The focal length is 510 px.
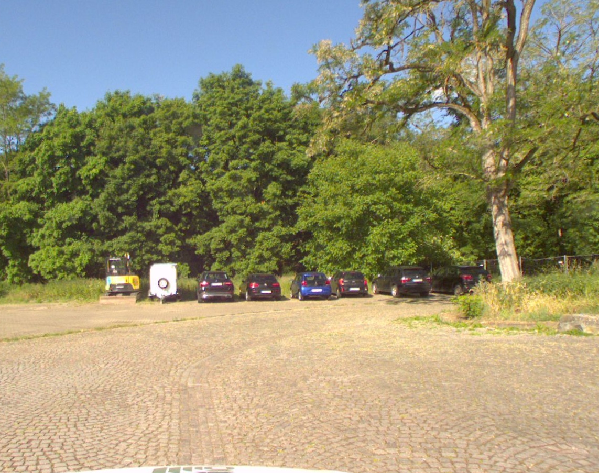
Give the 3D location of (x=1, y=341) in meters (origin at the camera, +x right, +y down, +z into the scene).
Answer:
(-7.64, 2.64, 11.58)

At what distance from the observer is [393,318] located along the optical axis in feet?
56.1

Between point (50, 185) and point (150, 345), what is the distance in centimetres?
3038

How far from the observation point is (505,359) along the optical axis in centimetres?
811

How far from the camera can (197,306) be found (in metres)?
23.3

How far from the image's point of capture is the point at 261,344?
1066 cm

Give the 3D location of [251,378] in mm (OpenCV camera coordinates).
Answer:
(-746, 2012, 7213)

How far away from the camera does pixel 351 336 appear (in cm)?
1181

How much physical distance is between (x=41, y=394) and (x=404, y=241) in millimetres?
32083

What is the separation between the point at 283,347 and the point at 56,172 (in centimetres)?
3299

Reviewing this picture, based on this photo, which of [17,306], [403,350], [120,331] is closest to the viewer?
[403,350]

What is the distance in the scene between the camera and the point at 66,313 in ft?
66.7

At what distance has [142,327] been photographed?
1447cm

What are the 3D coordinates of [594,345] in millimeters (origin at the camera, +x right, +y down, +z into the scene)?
(4473, 1756, 9219)

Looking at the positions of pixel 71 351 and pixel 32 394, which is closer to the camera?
pixel 32 394

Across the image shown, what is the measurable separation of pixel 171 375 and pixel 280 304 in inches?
660

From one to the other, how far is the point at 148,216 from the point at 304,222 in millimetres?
12801

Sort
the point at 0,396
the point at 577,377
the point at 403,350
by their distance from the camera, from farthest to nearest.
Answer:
the point at 403,350, the point at 577,377, the point at 0,396

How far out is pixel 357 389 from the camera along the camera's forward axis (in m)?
6.43

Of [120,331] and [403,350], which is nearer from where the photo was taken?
[403,350]

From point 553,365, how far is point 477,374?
43.1 inches

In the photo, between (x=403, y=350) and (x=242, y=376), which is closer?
(x=242, y=376)

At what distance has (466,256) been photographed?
54706 millimetres
